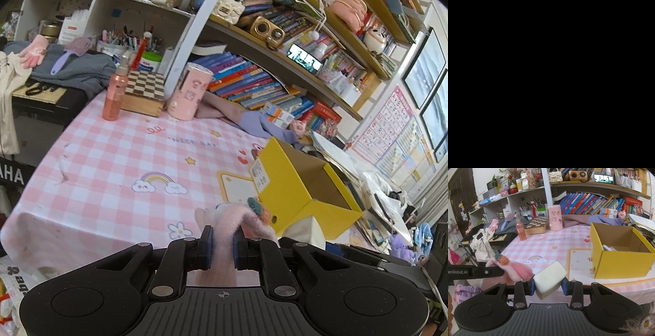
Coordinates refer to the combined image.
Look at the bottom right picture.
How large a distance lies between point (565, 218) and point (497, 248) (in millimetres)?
579

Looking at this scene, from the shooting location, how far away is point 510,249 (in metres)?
0.51

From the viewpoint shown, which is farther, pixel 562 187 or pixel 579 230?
pixel 562 187

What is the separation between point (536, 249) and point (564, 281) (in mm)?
376

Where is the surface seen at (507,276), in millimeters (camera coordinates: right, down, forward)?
(-73, 40, 160)

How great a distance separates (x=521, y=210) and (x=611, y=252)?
931 millimetres

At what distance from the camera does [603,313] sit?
4.3cm

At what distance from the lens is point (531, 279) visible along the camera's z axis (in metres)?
0.12

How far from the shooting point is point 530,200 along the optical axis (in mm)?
942

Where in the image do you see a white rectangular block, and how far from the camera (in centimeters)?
(550, 277), 12.1 centimeters

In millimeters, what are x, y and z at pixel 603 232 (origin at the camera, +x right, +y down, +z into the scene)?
(253, -99, 382)

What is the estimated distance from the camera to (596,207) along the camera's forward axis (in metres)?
0.66

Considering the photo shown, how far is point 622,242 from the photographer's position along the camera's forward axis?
37.9 centimetres

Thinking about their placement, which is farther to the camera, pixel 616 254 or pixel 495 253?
pixel 495 253

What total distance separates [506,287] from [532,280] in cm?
3.7

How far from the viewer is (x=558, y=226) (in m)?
0.59

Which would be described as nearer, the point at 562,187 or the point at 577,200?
the point at 577,200

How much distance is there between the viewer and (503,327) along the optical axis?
3.4 cm

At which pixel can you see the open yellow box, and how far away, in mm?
[622, 263], 220 mm
